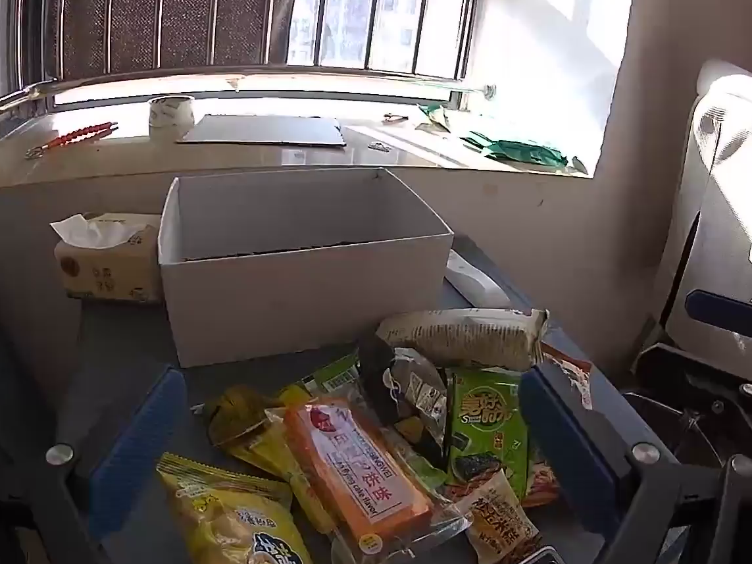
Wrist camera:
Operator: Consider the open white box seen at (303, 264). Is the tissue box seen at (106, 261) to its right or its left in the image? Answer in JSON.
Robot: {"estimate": "left"}
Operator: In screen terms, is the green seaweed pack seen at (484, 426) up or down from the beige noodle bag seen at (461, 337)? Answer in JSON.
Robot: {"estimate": "down"}
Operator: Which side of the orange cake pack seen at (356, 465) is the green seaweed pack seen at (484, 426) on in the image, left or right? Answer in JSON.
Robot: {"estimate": "right"}
